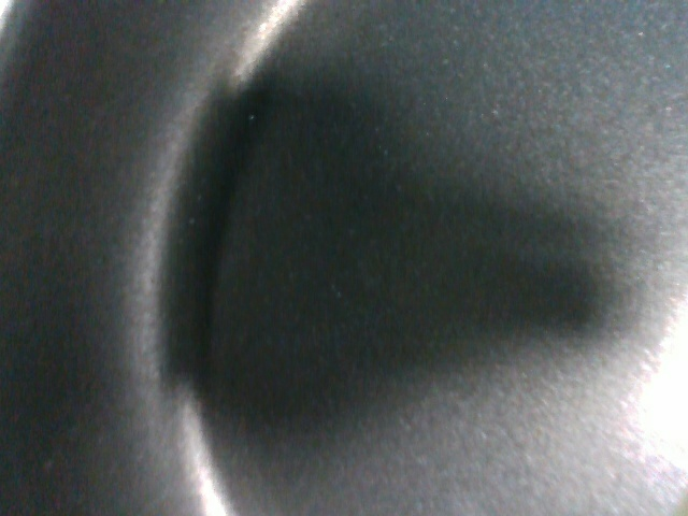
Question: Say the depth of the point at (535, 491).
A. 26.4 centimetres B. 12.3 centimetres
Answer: B.

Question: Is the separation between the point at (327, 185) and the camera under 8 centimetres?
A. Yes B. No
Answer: B.

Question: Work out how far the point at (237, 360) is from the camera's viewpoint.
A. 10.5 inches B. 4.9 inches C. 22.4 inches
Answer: B.

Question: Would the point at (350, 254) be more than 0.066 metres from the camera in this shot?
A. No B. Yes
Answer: B.

